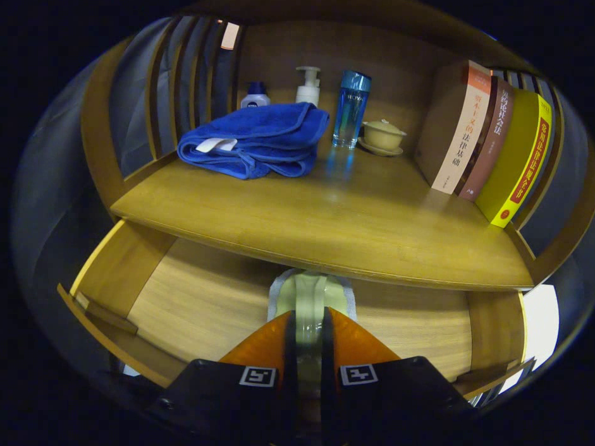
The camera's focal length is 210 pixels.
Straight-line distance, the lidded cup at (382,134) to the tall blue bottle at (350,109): 3.2 in.
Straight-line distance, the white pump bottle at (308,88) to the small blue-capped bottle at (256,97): 4.3 in.
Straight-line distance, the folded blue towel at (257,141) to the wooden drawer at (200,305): 9.2 in.
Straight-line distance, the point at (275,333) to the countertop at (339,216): 5.1 in.
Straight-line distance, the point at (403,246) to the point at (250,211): 5.6 in.
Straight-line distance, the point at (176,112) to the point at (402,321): 18.9 in.
